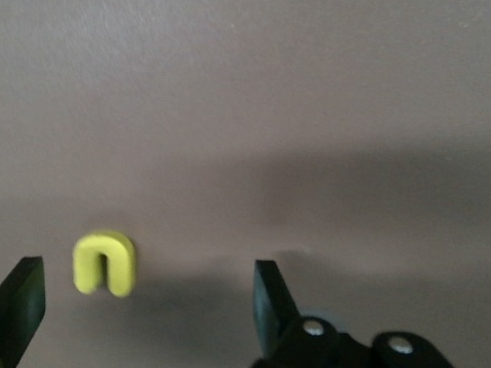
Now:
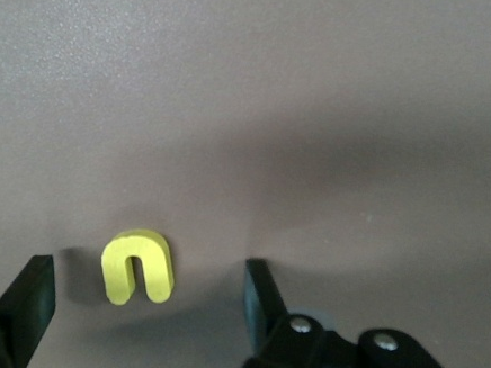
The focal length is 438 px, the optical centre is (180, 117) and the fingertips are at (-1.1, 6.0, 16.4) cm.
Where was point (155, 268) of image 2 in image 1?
[119, 267]
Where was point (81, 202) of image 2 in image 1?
[65, 200]
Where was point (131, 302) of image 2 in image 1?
[97, 292]
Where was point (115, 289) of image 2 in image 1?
[83, 280]
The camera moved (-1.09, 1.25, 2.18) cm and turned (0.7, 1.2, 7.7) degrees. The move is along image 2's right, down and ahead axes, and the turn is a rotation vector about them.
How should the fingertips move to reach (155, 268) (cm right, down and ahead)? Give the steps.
In image 1: (119, 267)
Lens distortion: small
Without the rotation = (119, 267) rotated by (-0.7, -1.2, -7.7) degrees = (131, 281)
Disparity in x = 131 - 155 = -24 px
Pixels from centre = 131 - 180 = -49 px
Depth = (focal length * move right - pixels from centre * move ahead) / disparity = (438 * (-1.09) - (-49) * 2.18) / (-24) = (-477.42 - (-106.82)) / (-24) = -370.6 / (-24) = 15.4 cm
Right of the camera = (x - centre x) * depth / focal length = (155 - 180) * 15.4 / 438 = -0.9 cm
Down from the camera = (y - centre y) * depth / focal length = (268 - 117) * 15.4 / 438 = 5.3 cm
Offset = (right, down, depth) - fingertips = (-0.9, 5.3, 15.4) - (-1.1, 6.0, 16.4) = (0.2, -0.7, -1.0) cm
Is that point where the fingertips would close? yes
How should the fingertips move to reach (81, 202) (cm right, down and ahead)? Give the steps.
In image 1: (65, 200)
Lens distortion: small
Without the rotation = (65, 200) rotated by (-0.7, -1.2, -7.7) degrees = (68, 221)
Disparity in y = 221 - 202 = 19 px
Pixels from centre = 221 - 117 = 104 px
Depth = (focal length * move down - pixels from centre * move ahead) / disparity = (438 * 1.25 - 104 * 2.18) / 19 = (547.5 - 226.72) / 19 = 320.78 / 19 = 16.9 cm
Right of the camera = (x - centre x) * depth / focal length = (81 - 180) * 16.9 / 438 = -3.8 cm
Down from the camera = (y - centre y) * depth / focal length = (202 - 117) * 16.9 / 438 = 3.3 cm
Offset = (right, down, depth) - fingertips = (-3.8, 3.3, 16.9) - (-1.1, 6.0, 16.4) = (-2.7, -2.7, 0.5) cm
Is that point where the fingertips would close? no
